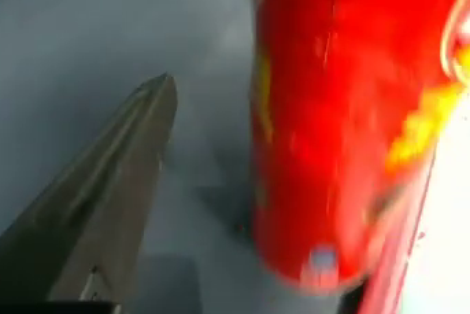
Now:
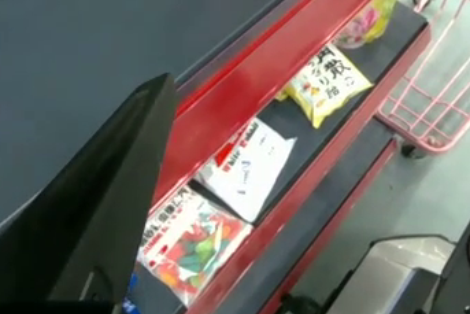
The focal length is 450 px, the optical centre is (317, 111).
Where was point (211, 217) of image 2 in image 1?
out of view
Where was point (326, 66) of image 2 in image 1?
hidden
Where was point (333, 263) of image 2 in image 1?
out of view
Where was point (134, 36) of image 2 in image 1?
out of view
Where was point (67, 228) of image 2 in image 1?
on the gripper
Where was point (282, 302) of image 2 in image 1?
out of view
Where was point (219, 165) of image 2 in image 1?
out of view
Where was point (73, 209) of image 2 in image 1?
on the gripper
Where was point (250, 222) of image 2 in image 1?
out of view
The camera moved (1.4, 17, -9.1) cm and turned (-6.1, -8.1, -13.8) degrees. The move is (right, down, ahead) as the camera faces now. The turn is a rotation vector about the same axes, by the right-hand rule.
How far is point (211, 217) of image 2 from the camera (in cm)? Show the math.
Match in image 1: out of view, so can't triangulate
Depth ~ 58.7 cm
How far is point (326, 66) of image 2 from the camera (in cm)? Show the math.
Match in image 1: hidden, so can't triangulate
Depth ~ 73.6 cm
